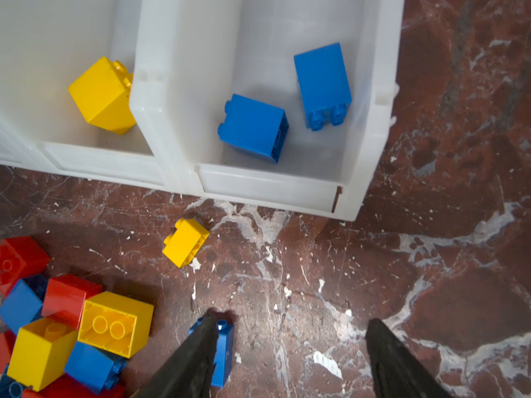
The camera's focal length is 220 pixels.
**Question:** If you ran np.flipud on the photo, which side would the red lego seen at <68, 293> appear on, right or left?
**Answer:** left

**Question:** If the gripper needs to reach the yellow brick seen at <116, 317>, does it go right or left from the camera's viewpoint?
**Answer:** left

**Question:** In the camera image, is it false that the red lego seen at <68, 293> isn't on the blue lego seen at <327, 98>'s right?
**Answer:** no

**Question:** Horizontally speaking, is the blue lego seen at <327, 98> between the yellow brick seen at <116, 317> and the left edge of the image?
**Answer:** no

